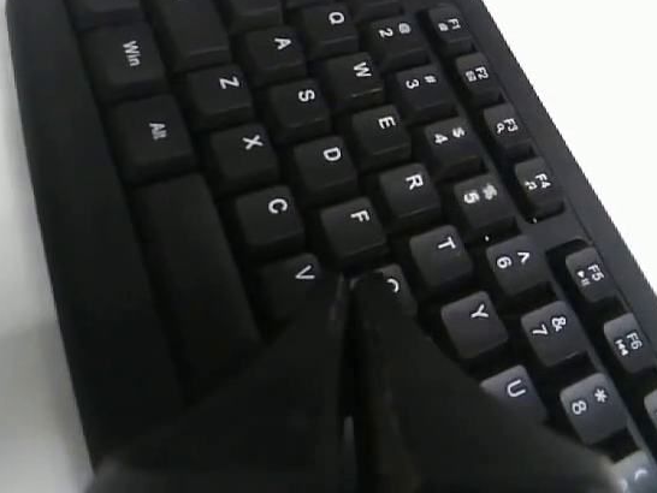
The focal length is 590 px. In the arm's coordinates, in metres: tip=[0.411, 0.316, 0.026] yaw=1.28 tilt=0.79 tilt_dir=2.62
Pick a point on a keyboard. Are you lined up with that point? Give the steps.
Keyboard: at (265, 108)
Going straight down, the gripper lands at: (328, 357)
Offset right in the image ≈ -0.019 m
Offset up in the image ≈ 0.065 m
Image right, in the arm's axes = (cos(yaw), sin(yaw)) = (cos(1.28), sin(1.28)) = (0.287, 0.958)
Image up, in the arm's axes = (-sin(yaw), cos(yaw)) = (-0.958, 0.287)
Move = offset right × image right + offset up × image up = -0.019 × (0.287, 0.958) + 0.065 × (-0.958, 0.287) = (-0.068, 0.000) m
Target = tip + move = (0.411, 0.316) + (-0.068, 0.000) = (0.343, 0.316) m
Length of the move = √((-0.068)² + 0.000²) = 0.068 m
Lined up (within 0.02 m)? 0.068 ≥ 0.02, so no
